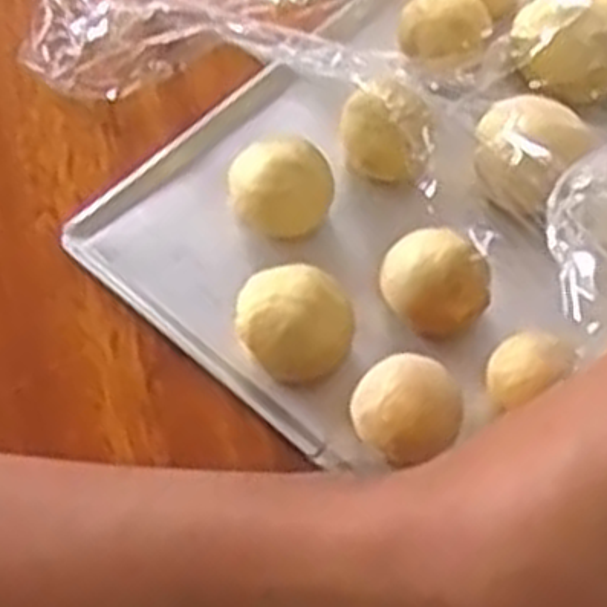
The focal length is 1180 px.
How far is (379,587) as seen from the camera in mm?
273

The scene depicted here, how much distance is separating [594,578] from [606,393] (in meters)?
0.046

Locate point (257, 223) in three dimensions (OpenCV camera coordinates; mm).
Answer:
(-16, -27, 408)

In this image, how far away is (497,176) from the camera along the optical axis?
16.11 inches

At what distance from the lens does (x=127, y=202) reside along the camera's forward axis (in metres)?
0.423

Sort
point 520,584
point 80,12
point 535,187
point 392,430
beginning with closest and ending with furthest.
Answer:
1. point 520,584
2. point 392,430
3. point 535,187
4. point 80,12

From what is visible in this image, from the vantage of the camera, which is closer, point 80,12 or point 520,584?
point 520,584

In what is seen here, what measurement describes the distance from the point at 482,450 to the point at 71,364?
15.4cm

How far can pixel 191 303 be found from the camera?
0.399 metres

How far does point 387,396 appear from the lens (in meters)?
0.362

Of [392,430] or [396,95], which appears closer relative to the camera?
[392,430]

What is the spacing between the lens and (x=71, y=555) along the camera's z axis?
10.86 inches

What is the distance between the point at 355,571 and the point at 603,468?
62 mm

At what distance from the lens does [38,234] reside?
41.6 centimetres

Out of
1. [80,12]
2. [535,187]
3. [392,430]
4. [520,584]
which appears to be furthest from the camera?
[80,12]

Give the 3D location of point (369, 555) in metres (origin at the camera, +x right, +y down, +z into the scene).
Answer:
(0.015, 0.059, 0.275)

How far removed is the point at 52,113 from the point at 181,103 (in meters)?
0.049

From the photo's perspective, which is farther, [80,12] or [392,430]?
[80,12]

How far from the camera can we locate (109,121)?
441 millimetres

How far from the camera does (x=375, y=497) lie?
0.957ft

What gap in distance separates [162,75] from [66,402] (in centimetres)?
13.5

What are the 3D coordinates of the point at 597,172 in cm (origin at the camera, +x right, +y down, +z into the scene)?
(9.5, -4.3, 38.5)
